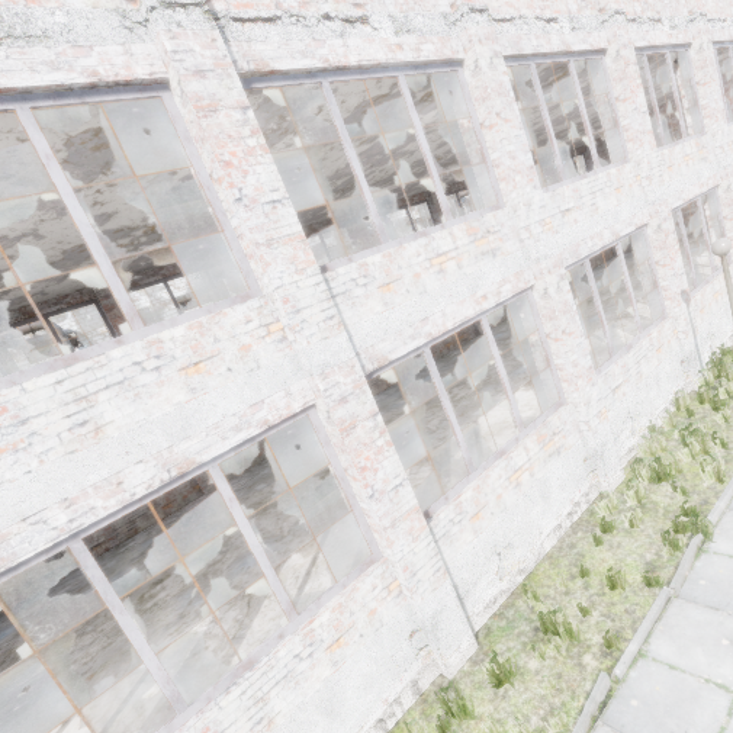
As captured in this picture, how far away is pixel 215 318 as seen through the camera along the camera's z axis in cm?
485

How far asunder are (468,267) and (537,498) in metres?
3.86

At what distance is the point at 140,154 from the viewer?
6.94 meters

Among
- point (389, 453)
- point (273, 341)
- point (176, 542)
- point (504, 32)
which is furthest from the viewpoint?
point (176, 542)

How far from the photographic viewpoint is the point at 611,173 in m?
9.32

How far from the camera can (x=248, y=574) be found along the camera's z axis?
8294 mm

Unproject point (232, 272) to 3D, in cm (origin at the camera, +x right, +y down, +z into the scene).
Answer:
(-979, -681, 3578)

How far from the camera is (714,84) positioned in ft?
39.6

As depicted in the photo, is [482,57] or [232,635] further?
[482,57]

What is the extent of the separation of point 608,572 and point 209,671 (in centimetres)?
579

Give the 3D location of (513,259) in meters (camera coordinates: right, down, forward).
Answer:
(2.36, -1.69, 7.46)

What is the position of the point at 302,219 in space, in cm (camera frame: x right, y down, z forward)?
(-206, -477, 1595)

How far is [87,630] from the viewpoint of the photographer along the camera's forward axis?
28.7 feet

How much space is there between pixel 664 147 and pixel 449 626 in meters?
11.6

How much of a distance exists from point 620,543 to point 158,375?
6.92 meters

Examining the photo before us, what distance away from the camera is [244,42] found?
5.33 meters

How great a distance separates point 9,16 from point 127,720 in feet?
24.9

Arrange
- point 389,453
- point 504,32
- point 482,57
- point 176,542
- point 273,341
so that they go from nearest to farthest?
point 273,341, point 389,453, point 482,57, point 504,32, point 176,542

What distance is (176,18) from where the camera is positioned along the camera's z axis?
476 cm

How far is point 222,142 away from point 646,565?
7.54 metres

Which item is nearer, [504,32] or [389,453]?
[389,453]

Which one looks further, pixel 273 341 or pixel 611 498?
pixel 611 498

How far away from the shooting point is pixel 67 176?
6.73 metres
